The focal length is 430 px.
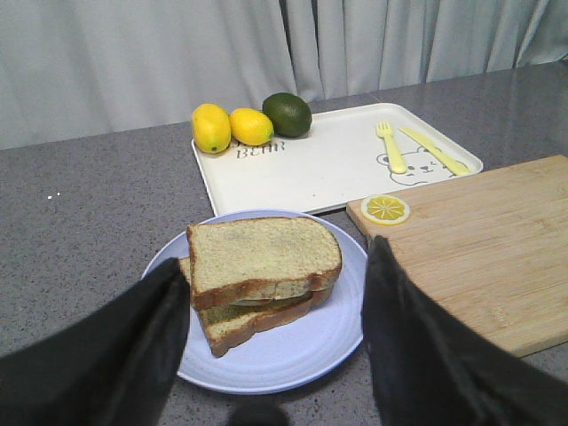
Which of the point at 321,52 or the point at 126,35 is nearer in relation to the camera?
the point at 126,35

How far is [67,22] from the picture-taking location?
0.652 metres

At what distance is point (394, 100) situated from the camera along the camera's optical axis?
0.845 m

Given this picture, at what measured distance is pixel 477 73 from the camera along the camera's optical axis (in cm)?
95.5

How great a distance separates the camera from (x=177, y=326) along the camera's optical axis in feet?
0.342

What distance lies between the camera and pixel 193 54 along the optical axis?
29.07 inches

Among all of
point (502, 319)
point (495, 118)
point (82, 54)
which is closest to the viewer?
point (502, 319)

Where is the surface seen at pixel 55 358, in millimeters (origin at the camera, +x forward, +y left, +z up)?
(69, 36, -26)

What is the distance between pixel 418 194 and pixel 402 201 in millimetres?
31

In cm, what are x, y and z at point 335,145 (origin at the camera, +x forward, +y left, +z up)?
(69.2, -8.2, 7.5)

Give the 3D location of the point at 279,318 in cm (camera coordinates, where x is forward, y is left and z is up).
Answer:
(39.7, 0.5, -11.4)

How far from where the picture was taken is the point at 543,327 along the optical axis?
1.237 feet

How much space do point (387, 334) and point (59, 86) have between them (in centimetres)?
73.4

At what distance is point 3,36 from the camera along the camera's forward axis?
0.631 m

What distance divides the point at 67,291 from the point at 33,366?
43.5 cm

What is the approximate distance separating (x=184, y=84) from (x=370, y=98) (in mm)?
358

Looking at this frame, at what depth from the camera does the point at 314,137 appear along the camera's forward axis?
28.26 inches

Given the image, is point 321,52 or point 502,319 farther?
point 321,52

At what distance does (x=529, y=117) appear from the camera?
2.481 feet

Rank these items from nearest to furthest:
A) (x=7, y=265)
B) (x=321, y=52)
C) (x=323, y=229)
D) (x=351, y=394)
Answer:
1. (x=351, y=394)
2. (x=323, y=229)
3. (x=7, y=265)
4. (x=321, y=52)

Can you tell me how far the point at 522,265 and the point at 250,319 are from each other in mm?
274

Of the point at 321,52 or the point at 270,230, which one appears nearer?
the point at 270,230

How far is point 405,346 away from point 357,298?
34.0 centimetres
